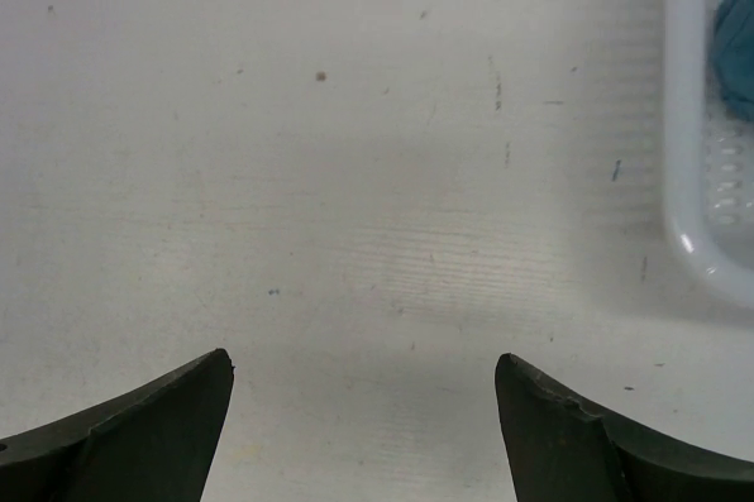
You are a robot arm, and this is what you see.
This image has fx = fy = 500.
required lateral move for the blue cloth at x=749, y=49 = Right
the blue cloth at x=749, y=49 z-depth = 238 mm
